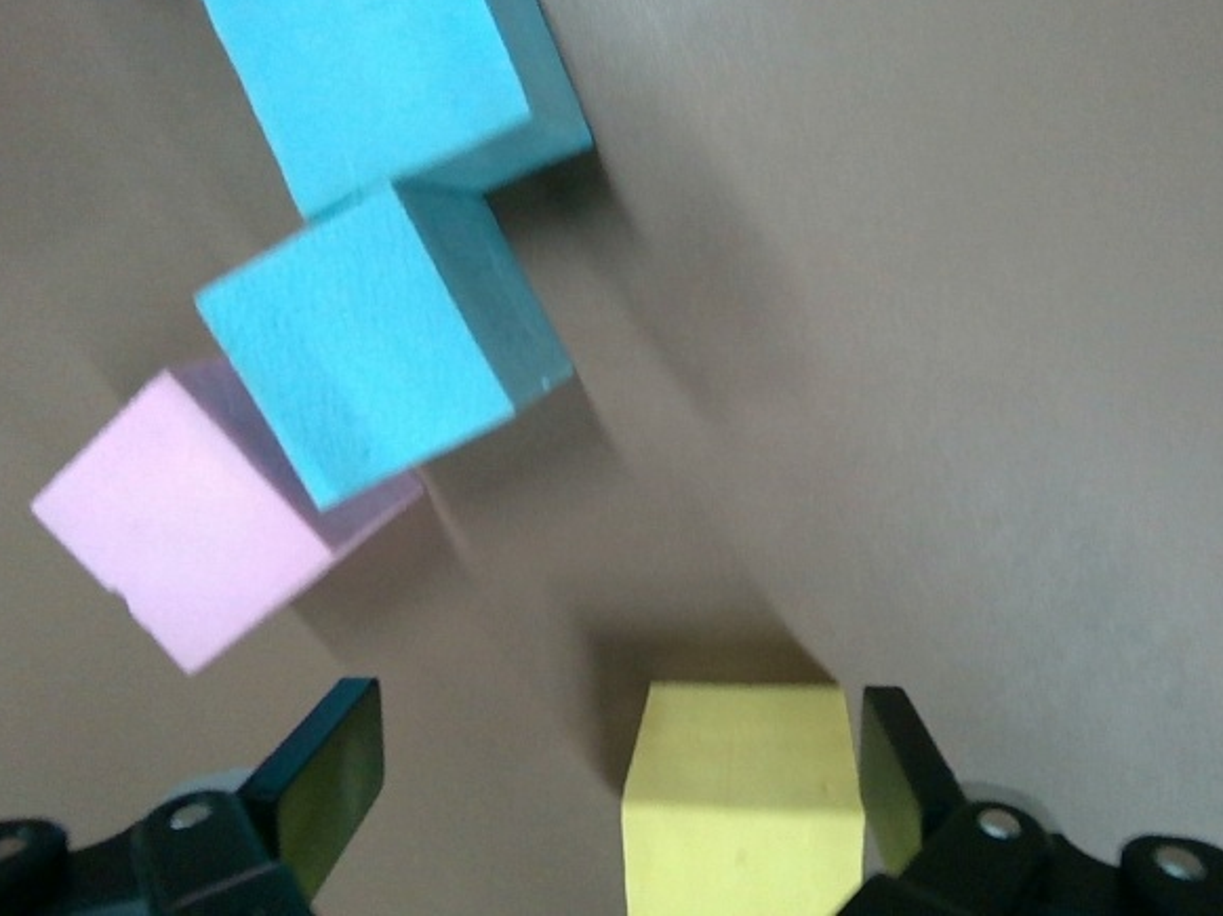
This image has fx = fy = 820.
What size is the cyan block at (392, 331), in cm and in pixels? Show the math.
True size ~ 7.8 cm
Opposite edges: (259, 403), (516, 264)
Size in pixels = sqrt((516 - 259)**2 + (403 - 264)**2) = 292 px
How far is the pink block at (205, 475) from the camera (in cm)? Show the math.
True size ~ 6.4 cm
Opposite edges: (133, 401), (310, 584)
Size in pixels = sqrt((310 - 133)**2 + (584 - 401)**2) = 255 px
Depth = focal length * true size / size in pixels = 820 * 6.4 / 255 = 20.6 cm
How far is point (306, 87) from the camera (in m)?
0.182
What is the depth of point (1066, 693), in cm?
25.5
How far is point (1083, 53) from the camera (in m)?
0.213
